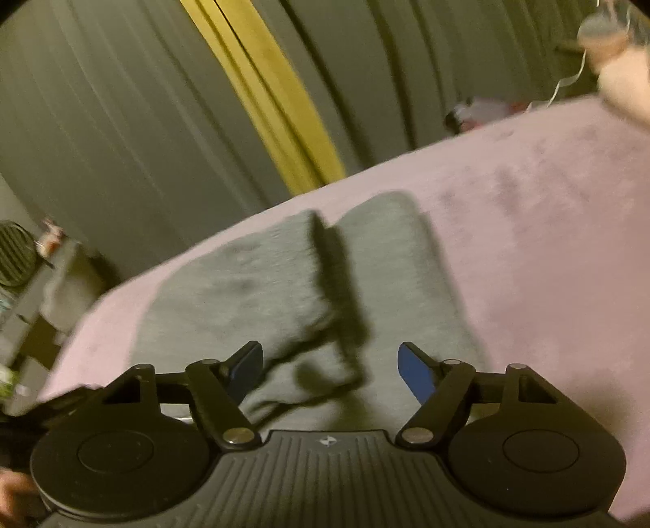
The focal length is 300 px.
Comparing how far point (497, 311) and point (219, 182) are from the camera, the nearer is point (497, 311).
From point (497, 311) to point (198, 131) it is 126.7 cm.
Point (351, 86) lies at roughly 100.4 cm from the camera.
